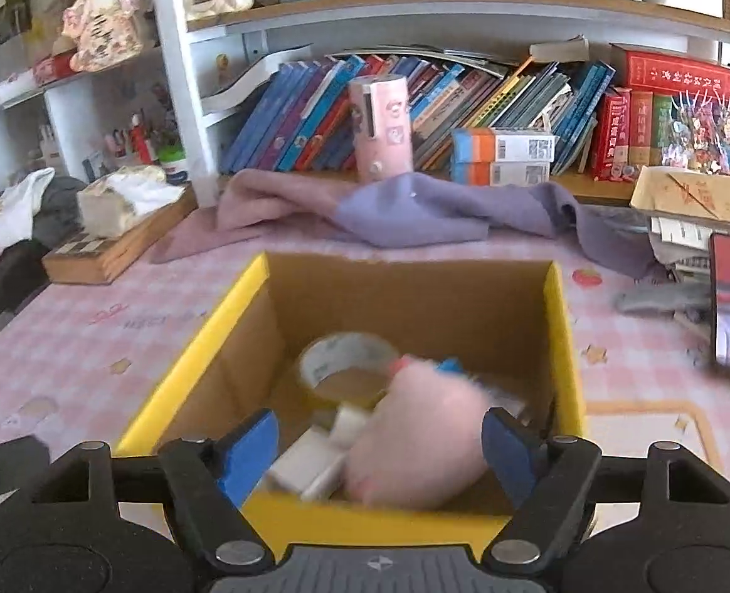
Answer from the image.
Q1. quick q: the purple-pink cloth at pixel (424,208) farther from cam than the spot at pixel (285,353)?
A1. Yes.

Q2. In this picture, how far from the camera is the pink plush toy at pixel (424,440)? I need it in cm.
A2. 26 cm.

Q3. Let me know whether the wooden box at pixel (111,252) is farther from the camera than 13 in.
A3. Yes.

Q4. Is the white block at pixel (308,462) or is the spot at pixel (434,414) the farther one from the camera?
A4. The white block at pixel (308,462).

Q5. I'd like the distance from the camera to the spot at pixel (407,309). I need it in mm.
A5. 379 mm.

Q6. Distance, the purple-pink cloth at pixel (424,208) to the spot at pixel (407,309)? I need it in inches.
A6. 10 in.

